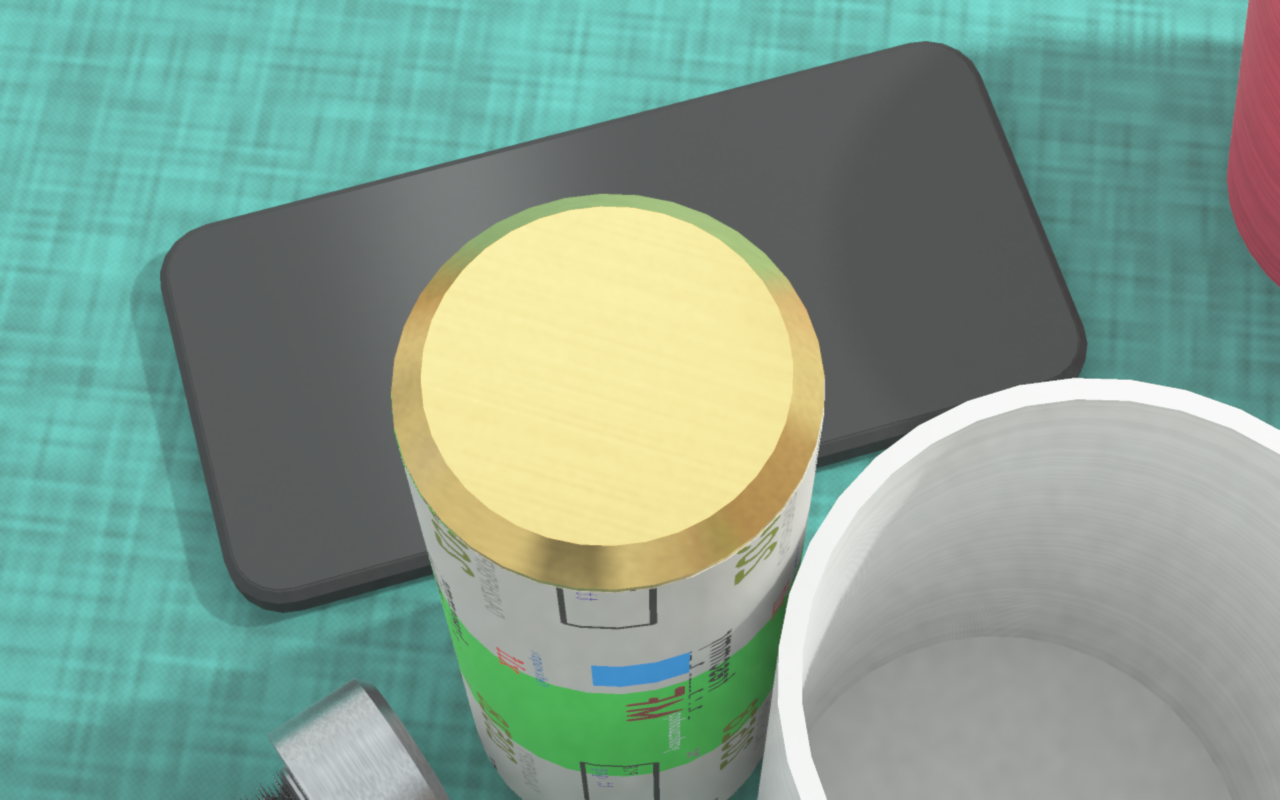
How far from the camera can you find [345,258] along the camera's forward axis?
16.87 inches

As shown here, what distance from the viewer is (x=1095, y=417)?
31.4 centimetres

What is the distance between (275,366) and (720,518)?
166mm

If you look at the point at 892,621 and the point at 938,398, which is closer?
the point at 892,621

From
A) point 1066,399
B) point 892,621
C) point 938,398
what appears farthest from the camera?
point 938,398

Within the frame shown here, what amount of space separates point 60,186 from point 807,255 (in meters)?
0.14

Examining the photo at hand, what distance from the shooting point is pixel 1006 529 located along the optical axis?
35.3cm

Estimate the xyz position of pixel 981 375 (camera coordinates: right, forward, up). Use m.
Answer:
(0.061, 0.418, 0.004)

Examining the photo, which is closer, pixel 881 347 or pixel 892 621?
pixel 892 621

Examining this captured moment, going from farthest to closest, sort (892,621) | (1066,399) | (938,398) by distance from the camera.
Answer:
(938,398) → (892,621) → (1066,399)

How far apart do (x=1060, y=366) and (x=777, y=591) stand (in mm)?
127

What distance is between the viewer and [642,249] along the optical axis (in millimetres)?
287

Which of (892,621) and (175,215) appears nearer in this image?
(892,621)

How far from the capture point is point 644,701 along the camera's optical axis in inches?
12.46

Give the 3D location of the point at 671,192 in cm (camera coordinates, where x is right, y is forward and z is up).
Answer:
(0.6, 43.3, 3.9)

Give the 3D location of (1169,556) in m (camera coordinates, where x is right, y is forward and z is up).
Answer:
(0.080, 0.350, -0.024)

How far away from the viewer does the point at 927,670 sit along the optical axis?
1.312ft

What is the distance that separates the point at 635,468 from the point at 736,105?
17.8cm

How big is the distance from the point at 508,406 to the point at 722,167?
166mm

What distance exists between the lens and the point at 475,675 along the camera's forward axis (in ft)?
1.11

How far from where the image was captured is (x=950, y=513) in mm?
340

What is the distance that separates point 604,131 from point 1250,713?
16.1 cm

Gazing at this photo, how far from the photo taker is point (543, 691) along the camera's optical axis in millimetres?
318
